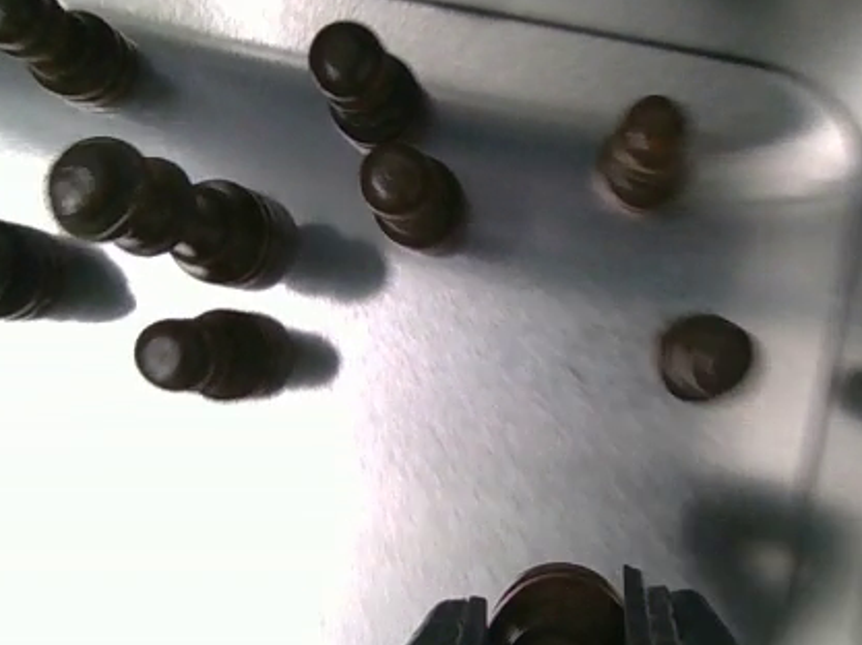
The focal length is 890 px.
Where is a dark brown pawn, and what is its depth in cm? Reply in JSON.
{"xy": [218, 354], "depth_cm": 13.0}
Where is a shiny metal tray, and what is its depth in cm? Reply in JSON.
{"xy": [168, 550], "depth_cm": 15.4}
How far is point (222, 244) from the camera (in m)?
0.14
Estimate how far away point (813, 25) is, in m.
0.15
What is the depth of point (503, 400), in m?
0.15
